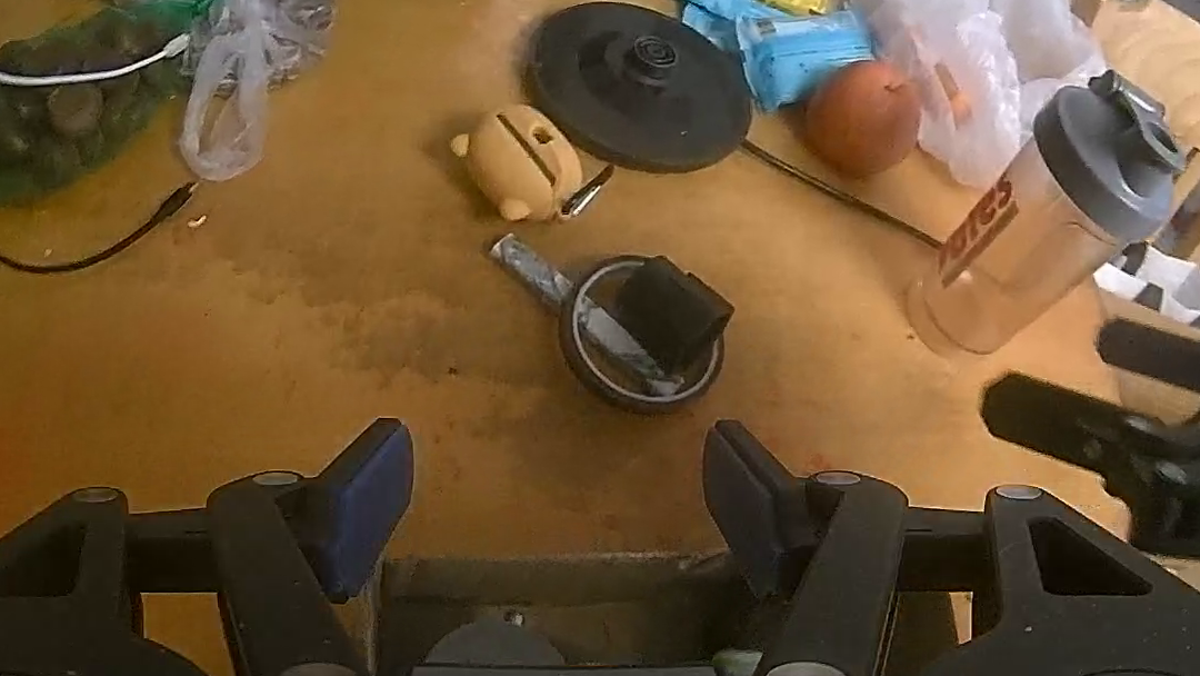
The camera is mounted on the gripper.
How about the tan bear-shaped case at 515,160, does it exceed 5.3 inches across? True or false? false
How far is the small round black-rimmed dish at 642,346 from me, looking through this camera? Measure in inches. 16.4
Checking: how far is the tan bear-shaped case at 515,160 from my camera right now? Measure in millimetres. 430
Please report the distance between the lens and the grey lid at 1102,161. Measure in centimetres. 34.2
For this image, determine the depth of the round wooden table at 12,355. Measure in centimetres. 33.3
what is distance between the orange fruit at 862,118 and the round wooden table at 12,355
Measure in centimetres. 51.6
